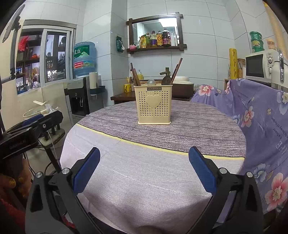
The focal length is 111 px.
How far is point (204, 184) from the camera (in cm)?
6.8
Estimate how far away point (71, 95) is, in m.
1.050
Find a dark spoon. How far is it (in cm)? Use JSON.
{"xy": [165, 79], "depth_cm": 40.9}
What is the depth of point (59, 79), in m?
0.970
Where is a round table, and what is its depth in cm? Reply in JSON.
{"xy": [136, 180], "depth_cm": 19.7}
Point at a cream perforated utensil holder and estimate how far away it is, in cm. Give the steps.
Position in the image: (154, 105)
Endpoints: (136, 105), (170, 104)
Span in the image = sqrt((170 - 136)^2 + (105 - 104)^2) = 34 px
True span: about 12.9 cm
Depth = focal length * true span / span in the image = 111 * 12.9 / 34 = 42.1 cm
